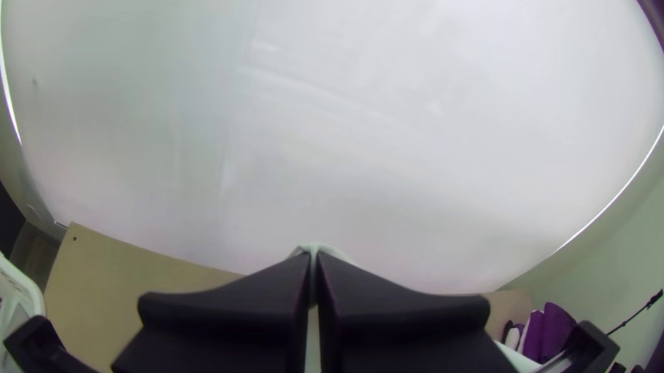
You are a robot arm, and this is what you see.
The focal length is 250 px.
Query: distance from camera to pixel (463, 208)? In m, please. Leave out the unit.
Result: 0.517
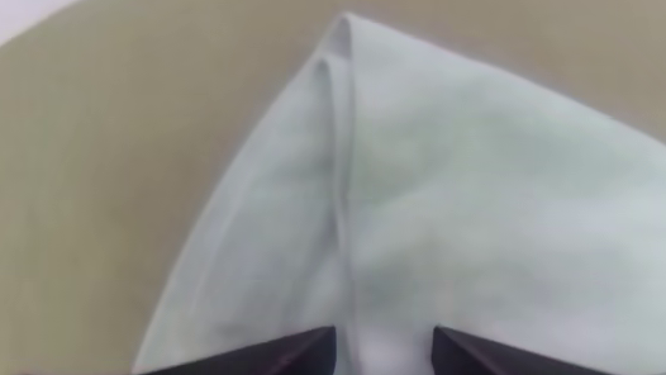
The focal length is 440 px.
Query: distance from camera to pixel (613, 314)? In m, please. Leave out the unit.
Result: 0.112
